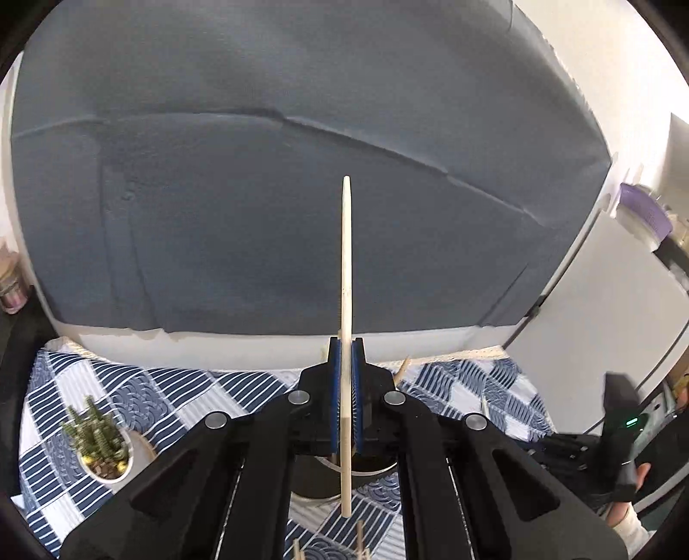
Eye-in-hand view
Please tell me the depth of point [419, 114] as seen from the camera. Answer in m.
The distance from the camera to point [419, 114] is 0.237 m.
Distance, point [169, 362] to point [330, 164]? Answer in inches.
Straight-line distance, point [169, 362] to point [330, 164]: 15.3 in.
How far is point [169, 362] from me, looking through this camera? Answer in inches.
Measured from the camera, point [169, 362] is 14.1 in away.
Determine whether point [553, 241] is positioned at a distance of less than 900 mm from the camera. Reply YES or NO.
YES
